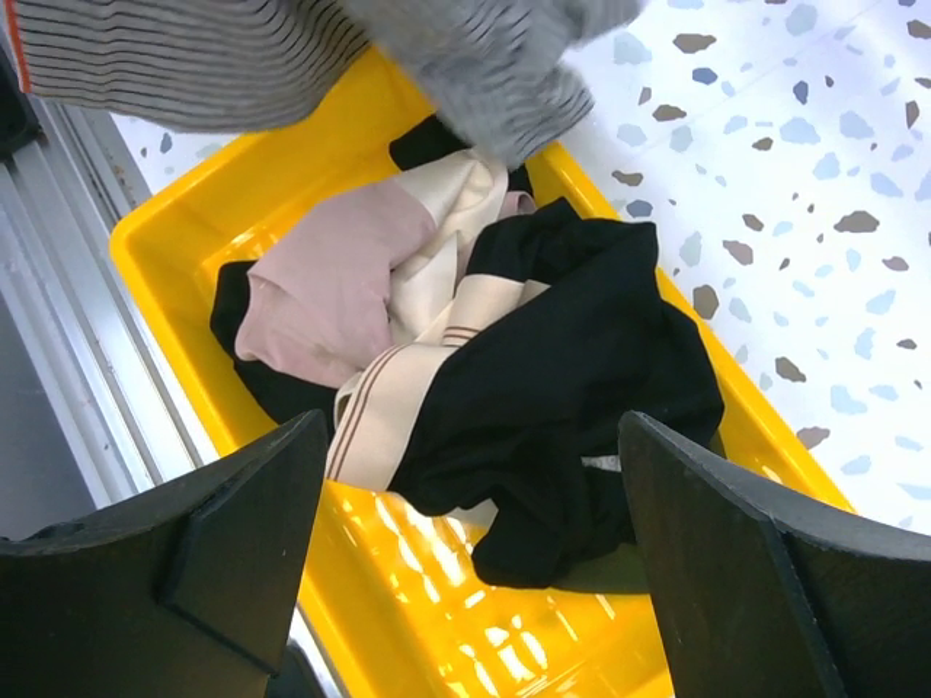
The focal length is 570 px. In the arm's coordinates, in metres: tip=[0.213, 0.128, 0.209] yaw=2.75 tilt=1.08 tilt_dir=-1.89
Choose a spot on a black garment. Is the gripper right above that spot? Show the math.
Black garment: at (531, 399)
Spot straight below the gripper: (507, 446)
Offset right in the image ≈ 0.012 m
Offset up in the image ≈ 0.019 m
Image right, in the arm's axes = (cos(yaw), sin(yaw)) = (cos(2.75), sin(2.75)) = (-0.924, 0.382)
Image up, in the arm's axes = (-sin(yaw), cos(yaw)) = (-0.382, -0.924)
Move = offset right × image right + offset up × image up = 0.012 × (-0.924, 0.382) + 0.019 × (-0.382, -0.924) = (-0.018, -0.013) m
New position = tip + move = (0.213, 0.128) + (-0.018, -0.013) = (0.195, 0.115) m
Distance to move = √((-0.018)² + (-0.013)²) = 0.022 m
Lined up (within 0.02 m)? 0.022 ≥ 0.02, so no
